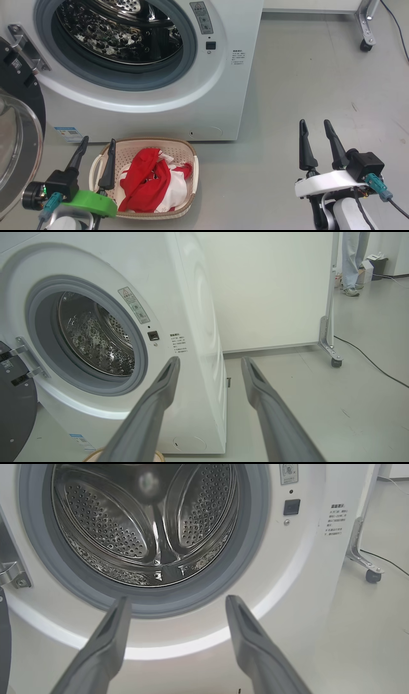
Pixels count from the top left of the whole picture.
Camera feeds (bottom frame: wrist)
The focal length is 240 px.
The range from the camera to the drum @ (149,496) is 582 mm.
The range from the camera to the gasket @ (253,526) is 335 mm.
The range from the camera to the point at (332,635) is 782 mm.
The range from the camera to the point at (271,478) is 309 mm.
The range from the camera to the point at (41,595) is 321 mm.
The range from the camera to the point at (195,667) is 432 mm.
